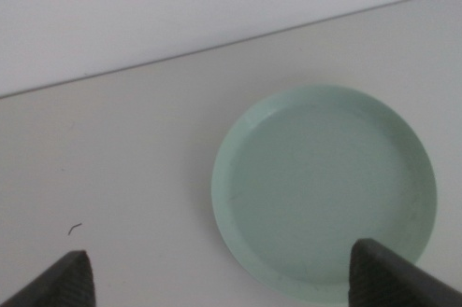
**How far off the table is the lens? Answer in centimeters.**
38.5 cm.

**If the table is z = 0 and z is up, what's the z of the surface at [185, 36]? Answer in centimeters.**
3.1 cm.

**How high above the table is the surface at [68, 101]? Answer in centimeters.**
0.0 cm.

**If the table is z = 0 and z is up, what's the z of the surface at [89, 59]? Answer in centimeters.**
3.0 cm.

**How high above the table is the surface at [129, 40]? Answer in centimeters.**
4.6 cm.

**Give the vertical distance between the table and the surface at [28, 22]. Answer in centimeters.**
10.4 cm.

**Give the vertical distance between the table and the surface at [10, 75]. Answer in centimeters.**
3.7 cm.

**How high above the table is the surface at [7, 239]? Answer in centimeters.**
0.0 cm.

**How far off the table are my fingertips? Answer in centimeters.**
26.2 cm.

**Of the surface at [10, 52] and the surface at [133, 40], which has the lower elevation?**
The surface at [133, 40].

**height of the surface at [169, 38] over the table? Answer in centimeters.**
3.4 cm.

